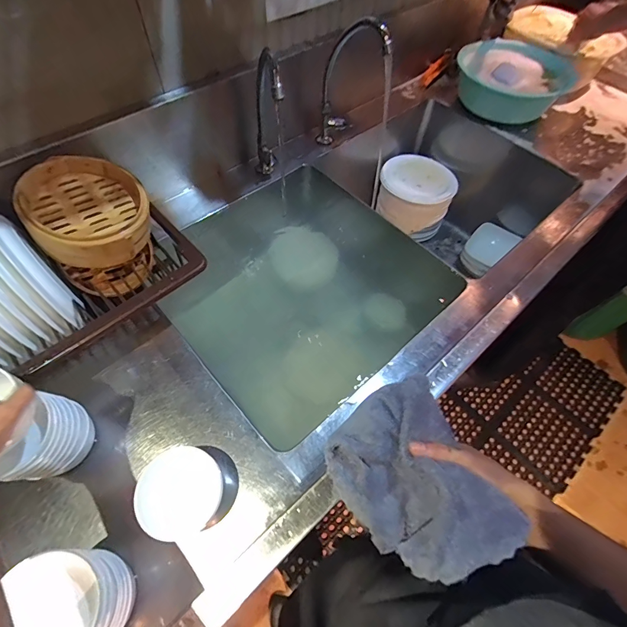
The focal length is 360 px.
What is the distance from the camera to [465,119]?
1.07 metres

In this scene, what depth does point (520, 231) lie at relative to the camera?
114.7cm

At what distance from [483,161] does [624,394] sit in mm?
1171

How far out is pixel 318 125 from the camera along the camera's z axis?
39.64 inches

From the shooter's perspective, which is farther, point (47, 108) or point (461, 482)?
point (47, 108)

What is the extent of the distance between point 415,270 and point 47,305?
70.3 centimetres

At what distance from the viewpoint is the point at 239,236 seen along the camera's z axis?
0.83 metres

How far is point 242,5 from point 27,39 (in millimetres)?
384

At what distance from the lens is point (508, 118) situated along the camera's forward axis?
1065mm

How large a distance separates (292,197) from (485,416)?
3.675 ft

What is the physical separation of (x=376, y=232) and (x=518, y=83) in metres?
0.63

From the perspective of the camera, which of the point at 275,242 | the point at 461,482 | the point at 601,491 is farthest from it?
the point at 601,491

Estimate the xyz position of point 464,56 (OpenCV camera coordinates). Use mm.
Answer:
(432, -737, 1032)

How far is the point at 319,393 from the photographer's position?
0.84 meters

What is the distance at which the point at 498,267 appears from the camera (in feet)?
2.46

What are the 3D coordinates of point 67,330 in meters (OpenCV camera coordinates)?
(-0.358, 0.024, 0.522)

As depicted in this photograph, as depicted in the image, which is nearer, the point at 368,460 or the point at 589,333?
the point at 368,460

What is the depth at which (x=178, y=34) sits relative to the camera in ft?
2.14

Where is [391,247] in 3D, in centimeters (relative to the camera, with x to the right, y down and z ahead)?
(18.5, -15.7, 85.7)

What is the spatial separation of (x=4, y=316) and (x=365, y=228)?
70.9 cm

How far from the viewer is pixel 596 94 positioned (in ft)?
3.72

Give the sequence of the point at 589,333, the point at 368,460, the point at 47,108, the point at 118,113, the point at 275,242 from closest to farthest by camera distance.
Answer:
1. the point at 368,460
2. the point at 47,108
3. the point at 118,113
4. the point at 275,242
5. the point at 589,333

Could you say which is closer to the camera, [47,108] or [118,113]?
[47,108]
